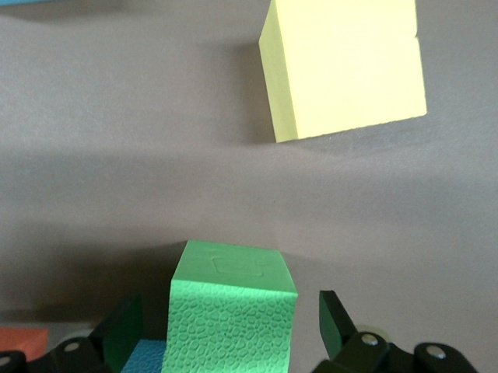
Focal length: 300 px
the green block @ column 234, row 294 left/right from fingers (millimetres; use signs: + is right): 3
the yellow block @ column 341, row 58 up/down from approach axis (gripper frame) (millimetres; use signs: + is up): 119
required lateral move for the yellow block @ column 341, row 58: right
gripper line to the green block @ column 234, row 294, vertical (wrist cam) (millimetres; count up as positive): 15
